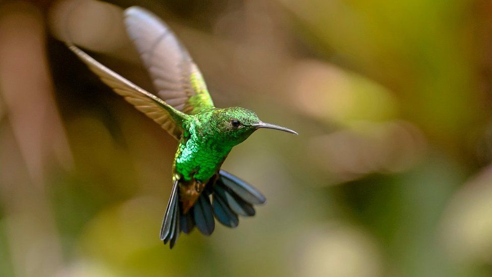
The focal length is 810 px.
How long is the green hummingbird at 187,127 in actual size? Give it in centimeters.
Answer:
9.2 cm
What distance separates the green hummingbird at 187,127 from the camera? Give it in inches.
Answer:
11.6 in
